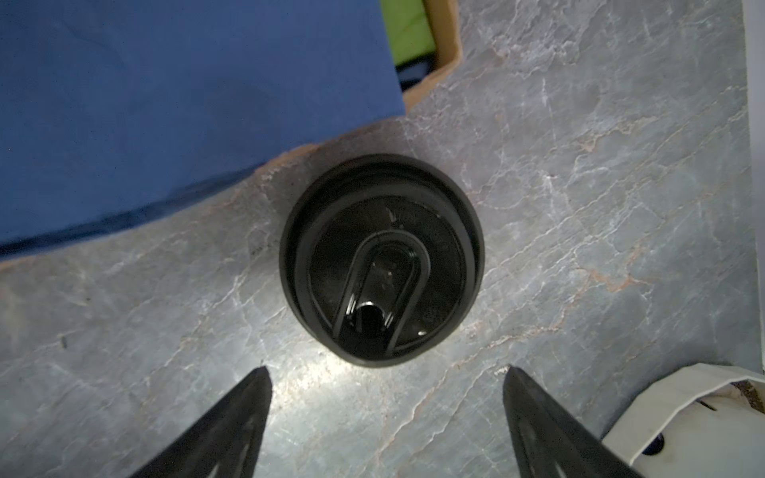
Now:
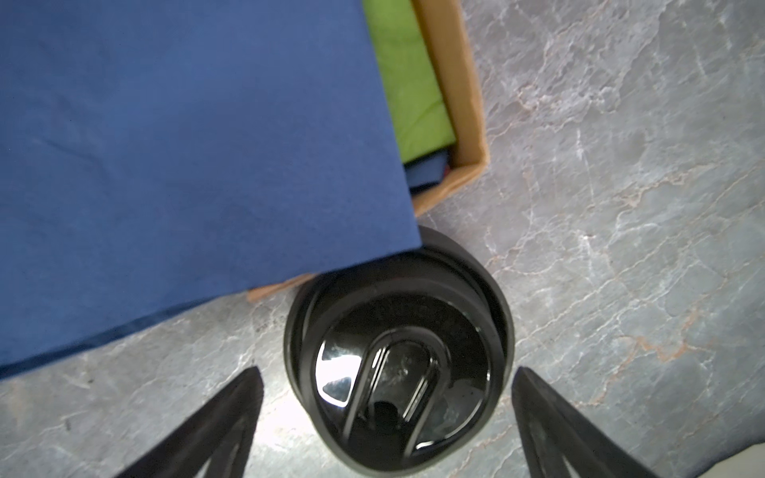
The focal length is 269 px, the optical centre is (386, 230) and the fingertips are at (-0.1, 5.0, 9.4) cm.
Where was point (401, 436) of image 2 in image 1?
[384, 337]
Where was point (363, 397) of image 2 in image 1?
[352, 298]
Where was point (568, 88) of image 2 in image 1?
[535, 40]
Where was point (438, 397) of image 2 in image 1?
[417, 298]
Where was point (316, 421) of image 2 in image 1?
[310, 318]
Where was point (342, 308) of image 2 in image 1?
[333, 211]
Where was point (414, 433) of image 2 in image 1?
[397, 330]
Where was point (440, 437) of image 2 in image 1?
[419, 335]
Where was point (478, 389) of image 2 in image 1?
[452, 292]
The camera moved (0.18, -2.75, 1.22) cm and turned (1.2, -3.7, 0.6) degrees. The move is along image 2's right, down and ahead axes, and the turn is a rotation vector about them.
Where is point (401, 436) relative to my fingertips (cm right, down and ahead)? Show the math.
Same point in image 1: (384, 337)
Lens distortion: small
Without the rotation = (384, 337) rotated by (-1.2, 3.7, -0.6) degrees = (403, 344)
Shift in y = 344 - 436 = -92 px
Pixels from centre = 344 - 230 = 114 px
Depth = (focal length · move down - pixels from centre · move ahead) / shift = (269 · (-2.75) - 114 · 1.22) / (-92) = (-739.75 - 139.08) / (-92) = -878.83 / (-92) = 9.6 cm
Right of the camera ≈ 0.5 cm
Down from the camera ≈ 6.9 cm
From the fingertips = (right, down, depth) - fingertips = (0.5, 6.9, 9.6) - (-0.1, 5.0, 9.4) = (0.6, 1.9, 0.2) cm
Would closing now pinch that exact spot? maybe
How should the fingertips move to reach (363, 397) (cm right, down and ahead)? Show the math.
Same point in image 1: (352, 298)
Lens distortion: small
Without the rotation = (352, 298) rotated by (-1.2, 3.7, -0.6) degrees = (370, 304)
Shift in y = 304 - 397 = -93 px
Pixels from centre = 304 - 230 = 74 px
Depth = (focal length · move down - pixels from centre · move ahead) / shift = (269 · (-2.75) - 74 · 1.22) / (-93) = (-739.75 - 90.28) / (-93) = -830.03 / (-93) = 8.9 cm
Right of the camera ≈ -0.8 cm
Down from the camera ≈ 5.2 cm
From the fingertips = (right, down, depth) - fingertips = (-0.8, 5.2, 8.9) - (-0.1, 5.0, 9.4) = (-0.7, 0.2, -0.5) cm
Would closing now pinch that exact spot? yes
